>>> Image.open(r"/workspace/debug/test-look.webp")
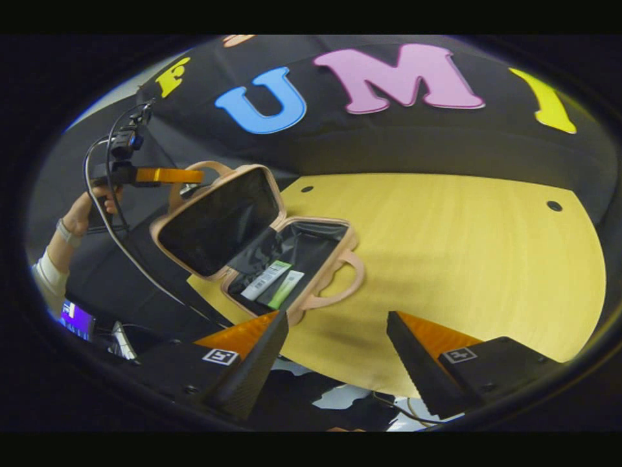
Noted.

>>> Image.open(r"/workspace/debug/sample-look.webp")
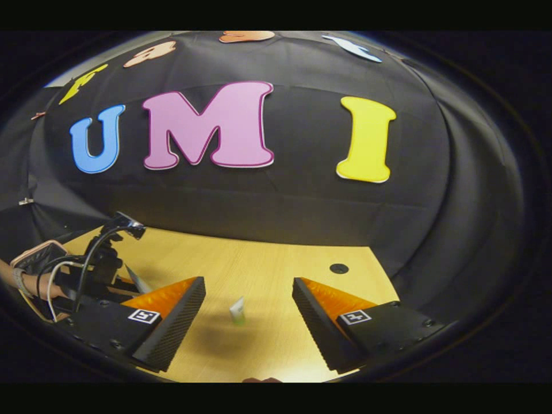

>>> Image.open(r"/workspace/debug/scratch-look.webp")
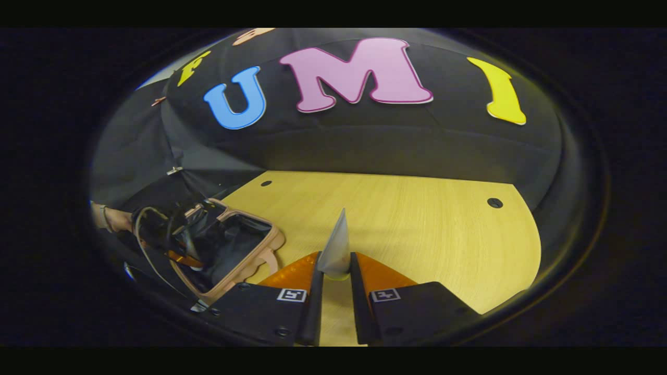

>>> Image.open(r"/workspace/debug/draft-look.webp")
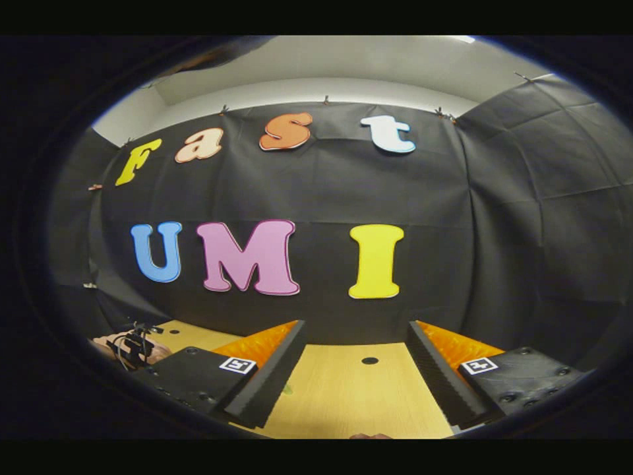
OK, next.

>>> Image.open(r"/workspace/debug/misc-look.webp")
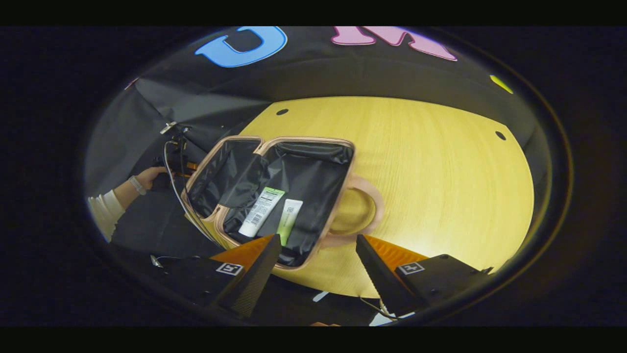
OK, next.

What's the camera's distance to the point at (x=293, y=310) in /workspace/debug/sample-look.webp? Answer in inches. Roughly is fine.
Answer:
13 inches or so.
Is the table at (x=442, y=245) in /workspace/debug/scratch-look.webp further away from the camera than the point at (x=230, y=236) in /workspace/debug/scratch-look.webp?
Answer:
no
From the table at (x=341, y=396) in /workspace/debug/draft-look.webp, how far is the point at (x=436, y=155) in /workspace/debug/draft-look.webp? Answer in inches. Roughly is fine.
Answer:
Roughly 40 inches.
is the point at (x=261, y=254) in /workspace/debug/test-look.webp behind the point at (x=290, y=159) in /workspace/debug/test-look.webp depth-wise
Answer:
no
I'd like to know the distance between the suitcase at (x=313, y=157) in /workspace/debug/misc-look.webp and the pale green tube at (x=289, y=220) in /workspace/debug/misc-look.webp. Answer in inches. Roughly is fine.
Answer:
Around 7 inches.
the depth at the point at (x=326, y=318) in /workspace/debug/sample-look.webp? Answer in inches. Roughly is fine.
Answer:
I'd say 3 inches.
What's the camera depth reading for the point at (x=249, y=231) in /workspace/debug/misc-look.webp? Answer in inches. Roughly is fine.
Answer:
The point at (x=249, y=231) in /workspace/debug/misc-look.webp sits about 12 inches away.
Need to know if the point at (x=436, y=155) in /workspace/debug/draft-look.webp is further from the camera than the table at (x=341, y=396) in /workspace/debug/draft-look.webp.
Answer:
yes
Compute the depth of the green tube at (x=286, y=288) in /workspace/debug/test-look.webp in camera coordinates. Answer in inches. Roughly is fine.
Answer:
I'd say 18 inches.
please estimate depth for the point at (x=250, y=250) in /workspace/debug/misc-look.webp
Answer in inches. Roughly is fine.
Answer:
4 inches from the camera.
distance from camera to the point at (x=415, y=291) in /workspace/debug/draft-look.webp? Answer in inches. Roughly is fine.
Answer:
The depth is 26 inches.
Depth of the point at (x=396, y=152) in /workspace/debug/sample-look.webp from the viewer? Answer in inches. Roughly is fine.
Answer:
Depth: 18 inches.
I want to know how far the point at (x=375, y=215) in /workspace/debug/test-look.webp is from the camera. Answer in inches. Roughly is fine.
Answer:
It's roughly 21 inches from the lens.
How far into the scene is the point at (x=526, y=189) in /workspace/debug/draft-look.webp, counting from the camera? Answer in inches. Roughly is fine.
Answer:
Roughly 15 inches from the viewpoint.
